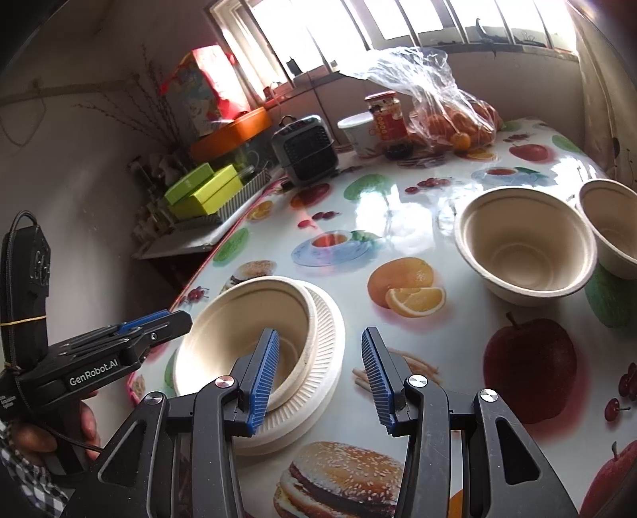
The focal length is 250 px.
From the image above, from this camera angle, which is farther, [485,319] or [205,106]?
[205,106]

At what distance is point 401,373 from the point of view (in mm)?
82

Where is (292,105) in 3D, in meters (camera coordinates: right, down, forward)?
(-0.082, -0.544, 0.674)

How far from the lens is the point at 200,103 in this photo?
0.590 metres

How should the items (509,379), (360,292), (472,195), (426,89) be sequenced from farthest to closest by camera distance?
1. (426,89)
2. (472,195)
3. (360,292)
4. (509,379)

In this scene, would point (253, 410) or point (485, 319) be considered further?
point (485, 319)

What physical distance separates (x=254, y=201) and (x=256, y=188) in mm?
39

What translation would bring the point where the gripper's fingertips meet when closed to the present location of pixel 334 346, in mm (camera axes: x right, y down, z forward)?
(9, 10, 17)

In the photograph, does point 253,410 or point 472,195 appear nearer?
point 253,410

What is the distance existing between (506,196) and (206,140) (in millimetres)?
804

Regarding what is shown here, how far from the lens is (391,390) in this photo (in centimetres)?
7.3

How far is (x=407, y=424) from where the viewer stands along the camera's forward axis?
0.063 meters

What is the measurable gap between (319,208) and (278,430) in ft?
1.119

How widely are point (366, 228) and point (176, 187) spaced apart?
20.84 inches

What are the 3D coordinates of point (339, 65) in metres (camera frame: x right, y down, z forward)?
(0.066, -0.614, 0.540)

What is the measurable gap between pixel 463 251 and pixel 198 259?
1.073 m

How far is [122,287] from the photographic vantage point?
88.1cm

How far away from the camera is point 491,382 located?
0.408ft

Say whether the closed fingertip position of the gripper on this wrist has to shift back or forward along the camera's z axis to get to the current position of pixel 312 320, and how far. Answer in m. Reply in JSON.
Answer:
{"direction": "forward", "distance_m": 0.028}

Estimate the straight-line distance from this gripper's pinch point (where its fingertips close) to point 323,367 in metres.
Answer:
0.023

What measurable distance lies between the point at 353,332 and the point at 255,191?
0.570 m

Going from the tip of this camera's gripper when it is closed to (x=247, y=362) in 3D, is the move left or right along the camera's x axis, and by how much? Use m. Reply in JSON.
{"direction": "left", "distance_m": 0.029}

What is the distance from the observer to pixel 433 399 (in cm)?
6.5

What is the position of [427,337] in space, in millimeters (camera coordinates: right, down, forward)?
(86, 52, 173)

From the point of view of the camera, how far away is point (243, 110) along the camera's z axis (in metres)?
0.666

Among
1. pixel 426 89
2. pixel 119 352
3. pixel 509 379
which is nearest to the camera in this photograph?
pixel 119 352

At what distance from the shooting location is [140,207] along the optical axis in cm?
93.0
